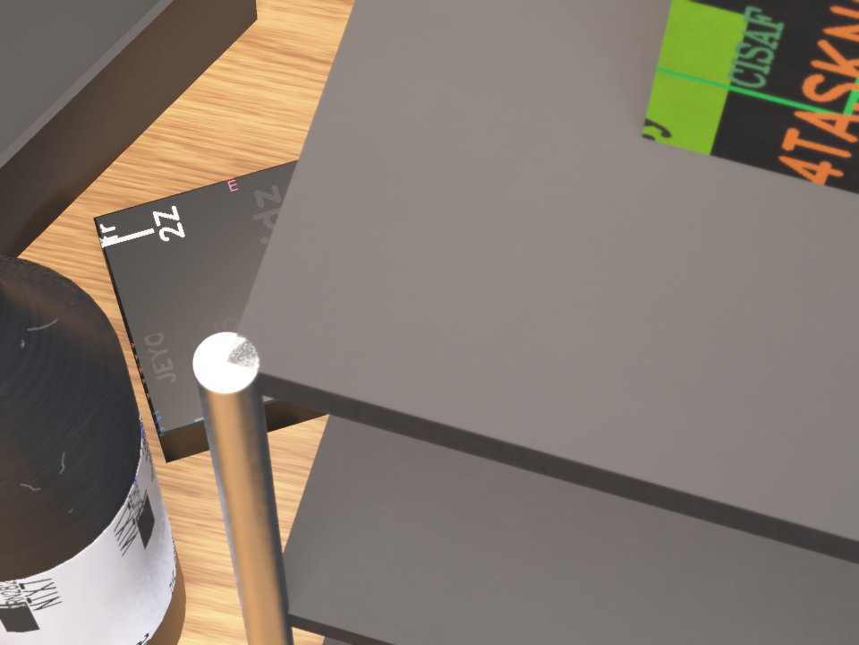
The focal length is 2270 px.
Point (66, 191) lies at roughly 0.780 m from the camera.
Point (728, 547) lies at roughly 0.568 m from the camera.
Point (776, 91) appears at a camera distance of 0.405 m.
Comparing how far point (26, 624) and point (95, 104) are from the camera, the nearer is point (26, 624).
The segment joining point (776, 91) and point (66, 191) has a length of 0.419 m.
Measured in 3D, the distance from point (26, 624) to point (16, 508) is 0.083 m.
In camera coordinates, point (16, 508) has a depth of 0.543 m.
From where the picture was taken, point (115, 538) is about 0.598 m away.
